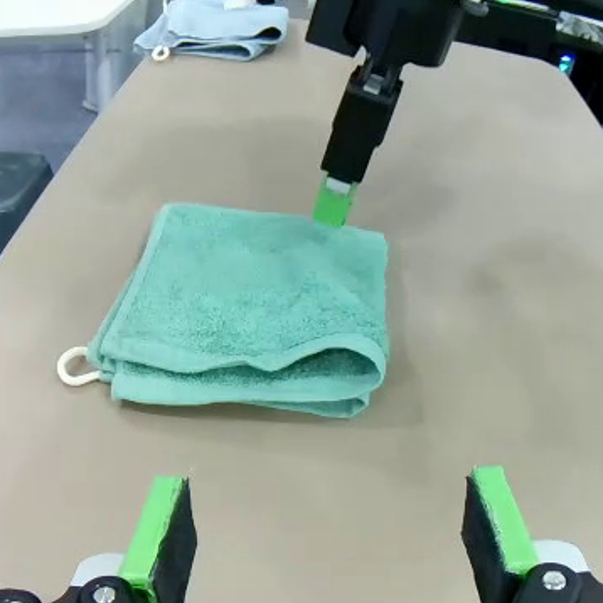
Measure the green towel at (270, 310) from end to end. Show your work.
True size ≈ 18.3 cm
Endpoints: (117, 300), (384, 319)
Size in the image = sqrt((384 - 117)^2 + (319 - 300)^2) = 268 px
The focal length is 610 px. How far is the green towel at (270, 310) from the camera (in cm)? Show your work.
Depth = focal length * true size / size in the image = 610 * 18.3 / 268 = 41.7 cm
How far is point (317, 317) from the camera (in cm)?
41.2
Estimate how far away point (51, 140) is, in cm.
217.7
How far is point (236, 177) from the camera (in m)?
0.530
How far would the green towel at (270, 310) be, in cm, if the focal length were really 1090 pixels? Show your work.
Depth = focal length * true size / size in the image = 1090 * 18.3 / 268 = 74.4 cm
